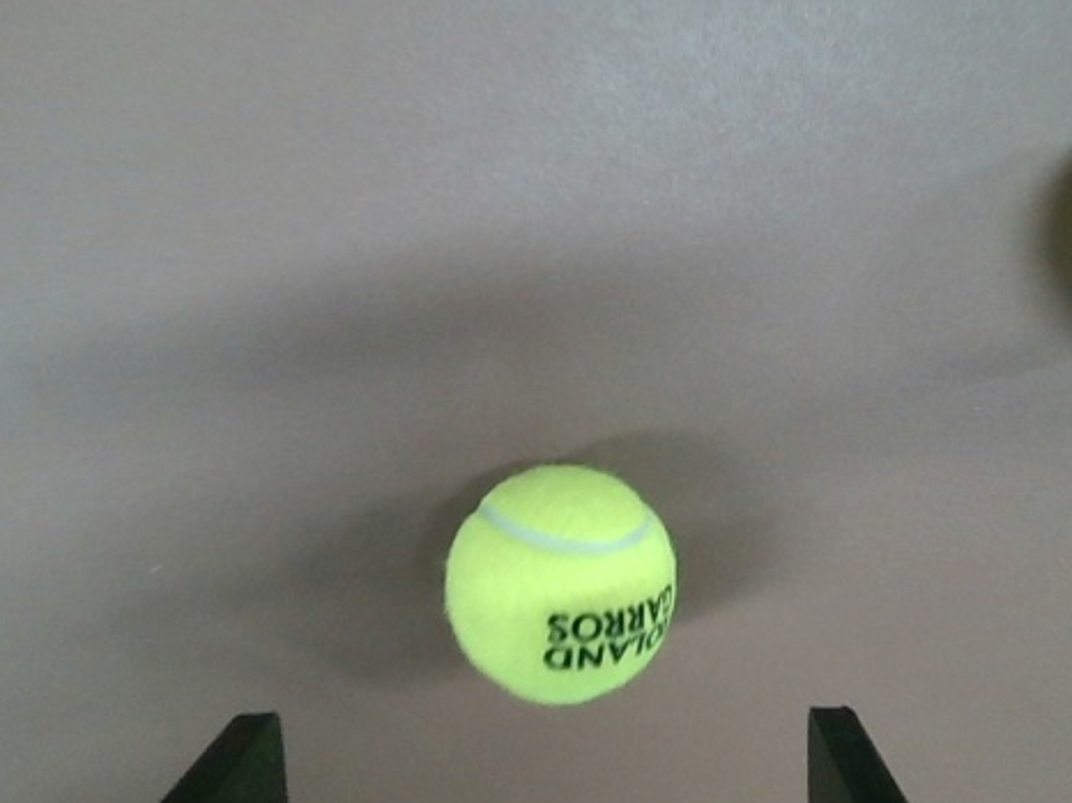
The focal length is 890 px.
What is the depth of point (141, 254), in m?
0.268
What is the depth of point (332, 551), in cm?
29.2
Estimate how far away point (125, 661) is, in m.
0.299
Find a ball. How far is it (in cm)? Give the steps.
Location: (560, 583)
Endpoints: (561, 465), (561, 705)
Size in the image = 705 − 465 = 240 px
True size ≈ 6.7 cm
Depth = focal length × true size / size in the image = 890 × 6.7 / 240 = 24.8 cm
